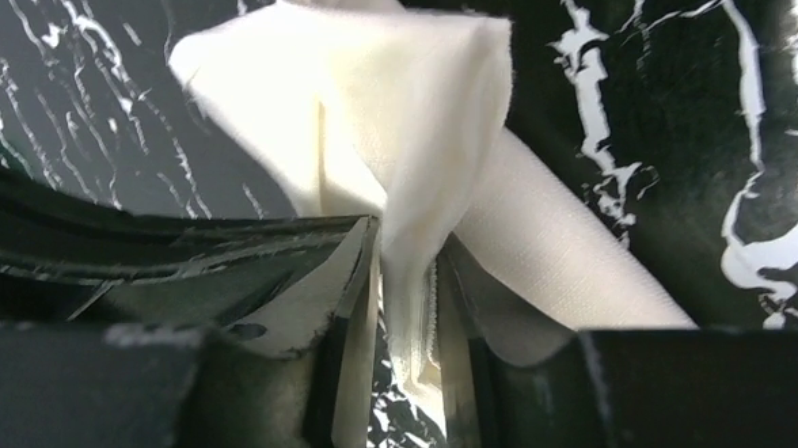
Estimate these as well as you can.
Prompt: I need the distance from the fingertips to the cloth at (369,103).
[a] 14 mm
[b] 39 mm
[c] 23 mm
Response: [b]

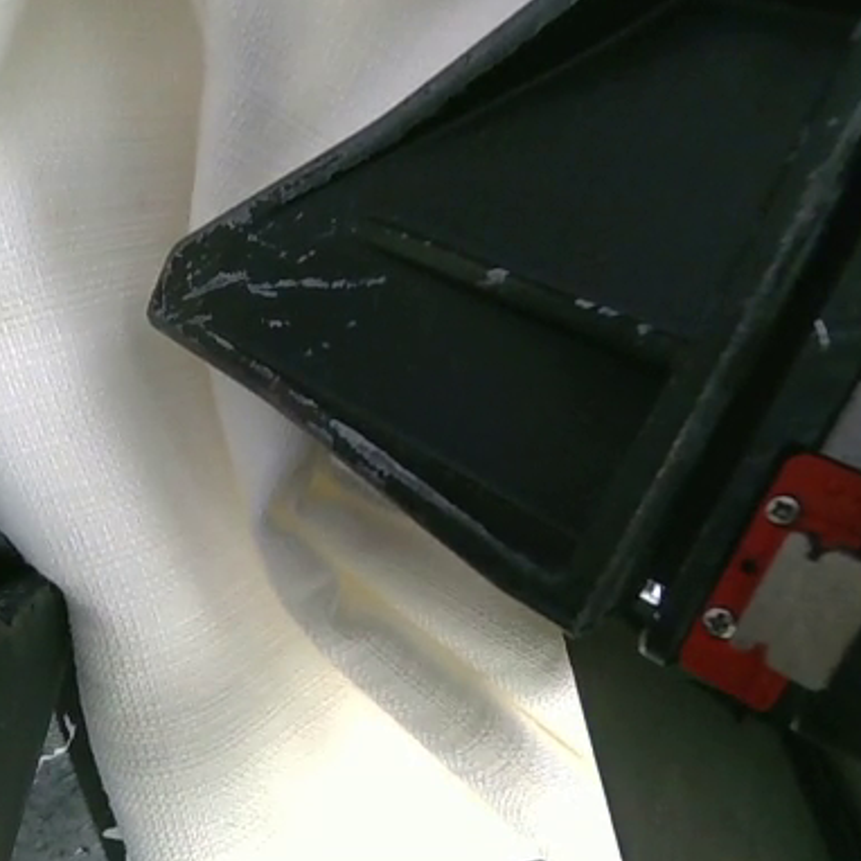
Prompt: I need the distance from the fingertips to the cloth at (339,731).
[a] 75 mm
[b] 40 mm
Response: [b]

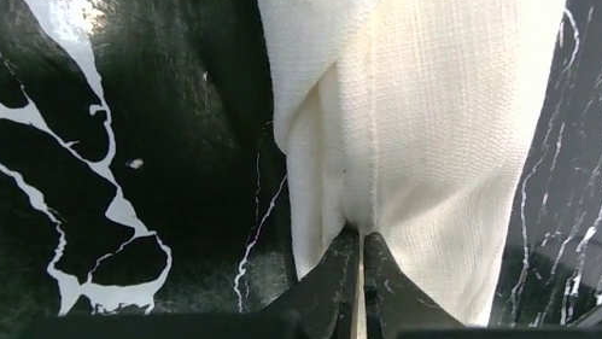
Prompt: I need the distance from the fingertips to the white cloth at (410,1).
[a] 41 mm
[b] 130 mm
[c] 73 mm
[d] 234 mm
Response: [c]

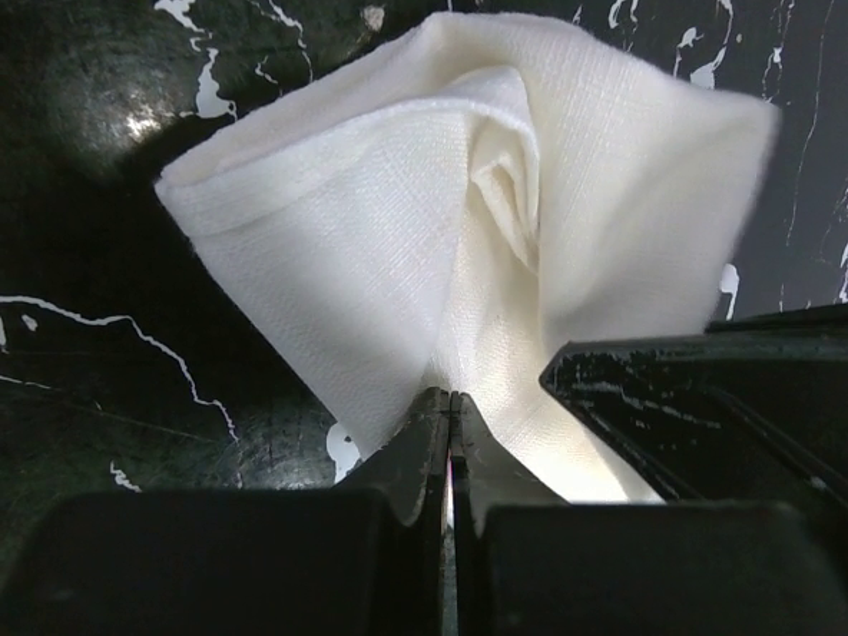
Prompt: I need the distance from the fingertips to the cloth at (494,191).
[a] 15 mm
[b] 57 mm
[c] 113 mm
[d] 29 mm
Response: [b]

